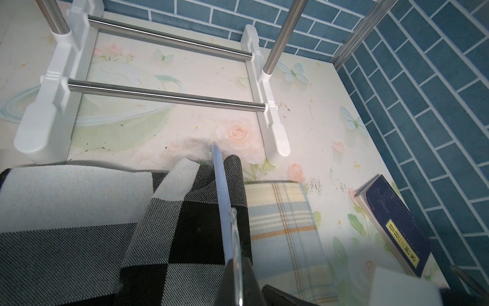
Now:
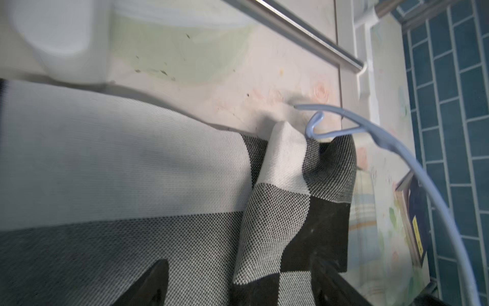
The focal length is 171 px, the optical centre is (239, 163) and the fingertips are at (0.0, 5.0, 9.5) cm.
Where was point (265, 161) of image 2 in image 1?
[159, 185]
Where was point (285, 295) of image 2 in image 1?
[173, 282]
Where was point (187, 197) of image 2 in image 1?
[99, 214]
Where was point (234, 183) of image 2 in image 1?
[137, 203]
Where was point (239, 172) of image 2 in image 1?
[143, 196]
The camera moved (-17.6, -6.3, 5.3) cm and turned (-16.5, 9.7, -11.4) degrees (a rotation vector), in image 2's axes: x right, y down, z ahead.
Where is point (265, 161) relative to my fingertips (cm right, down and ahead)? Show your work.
In image 1: (159, 185)
Lens distortion: small
Corrected for the turn = (159, 185) rotated by (16.5, -9.7, 11.4) degrees = (120, 114)
Disparity in x = 120 − 265 = -145 px
Pixels from centre = 120 − 239 = -119 px
Depth = (focal length × move right − pixels from centre × move ahead) ÷ disparity = (171 × (-17.6) − (-119) × 5.3) ÷ (-145) = (-3009.6 − (-630.7)) ÷ (-145) = -2378.9 ÷ (-145) = 16.4 cm
Right of the camera = (x − centre x) × depth ÷ focal length = (265 − 239) × 16.4 ÷ 171 = 2.5 cm
Down from the camera = (y − centre y) × depth ÷ focal length = (161 − 163) × 16.4 ÷ 171 = -0.2 cm
From the fingertips = (right, down, depth) − fingertips = (2.5, -0.2, 16.4) − (0.0, 5.0, 9.5) = (2.5, -5.2, 6.9) cm
Between the fingers? no
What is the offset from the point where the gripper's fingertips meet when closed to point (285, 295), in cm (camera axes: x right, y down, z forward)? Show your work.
In image 1: (173, 282)
Lens distortion: small
Corrected for the turn = (173, 282) rotated by (16.5, -9.7, 11.4) degrees = (132, 210)
Disparity in x = 132 − 285 = -153 px
Pixels from centre = 132 − 239 = -107 px
Depth = (focal length × move right − pixels from centre × move ahead) ÷ disparity = (171 × (-17.6) − (-107) × 5.3) ÷ (-153) = (-3009.6 − (-567.1)) ÷ (-153) = -2442.5 ÷ (-153) = 16.0 cm
Right of the camera ≈ 4.4 cm
Down from the camera ≈ 11.5 cm
From the fingertips = (right, down, depth) − fingertips = (4.4, 11.5, 16.0) − (0.0, 5.0, 9.5) = (4.4, 6.5, 6.5) cm
Between the fingers? no
